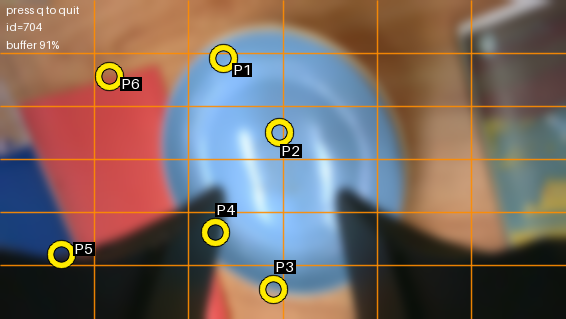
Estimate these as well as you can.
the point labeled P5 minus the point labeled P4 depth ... 341 millimetres.
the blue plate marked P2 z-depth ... 222 millimetres.
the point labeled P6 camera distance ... 312 millimetres.
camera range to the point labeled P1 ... 209 millimetres.
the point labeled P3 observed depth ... 234 millimetres.
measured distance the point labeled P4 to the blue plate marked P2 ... 110 millimetres.
